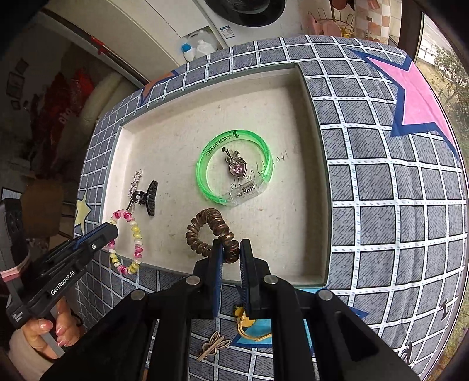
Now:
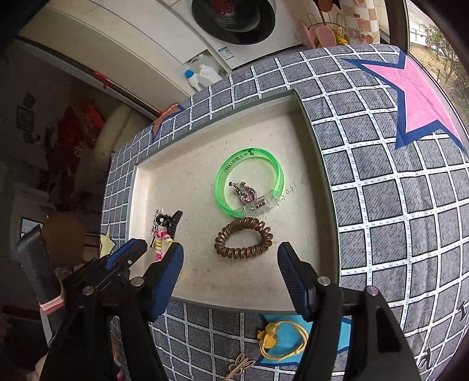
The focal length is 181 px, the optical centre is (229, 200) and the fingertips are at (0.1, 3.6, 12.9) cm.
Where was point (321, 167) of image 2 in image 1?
[317, 139]
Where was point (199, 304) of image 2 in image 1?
[174, 272]
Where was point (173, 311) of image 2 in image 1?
[145, 281]
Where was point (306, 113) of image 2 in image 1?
[307, 87]
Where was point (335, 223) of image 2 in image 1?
[329, 195]
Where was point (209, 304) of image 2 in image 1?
[184, 272]
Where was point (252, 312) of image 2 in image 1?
[230, 285]
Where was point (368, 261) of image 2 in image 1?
[357, 240]
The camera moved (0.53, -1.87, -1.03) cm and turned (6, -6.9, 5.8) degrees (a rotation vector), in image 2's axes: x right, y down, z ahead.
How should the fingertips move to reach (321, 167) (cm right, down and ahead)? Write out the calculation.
In image 1: (317, 139)
Lens distortion: too large to triangulate
Estimated depth: about 13.6 cm
Right of the camera: about 7.7 cm
Down from the camera: about -2.7 cm
From the fingertips = (right, down, depth) - fingertips = (7.7, -2.7, 13.6) - (0.1, 3.6, 12.9) = (7.6, -6.3, 0.7) cm
Between the fingers? no
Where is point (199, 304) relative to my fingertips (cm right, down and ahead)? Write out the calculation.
In image 1: (174, 272)
Lens distortion: too large to triangulate
Estimated depth: about 15.7 cm
Right of the camera: about -2.9 cm
Down from the camera: about 10.4 cm
From the fingertips = (right, down, depth) - fingertips = (-2.9, 10.4, 15.7) - (0.1, 3.6, 12.9) = (-3.0, 6.8, 2.8) cm
Between the fingers? no
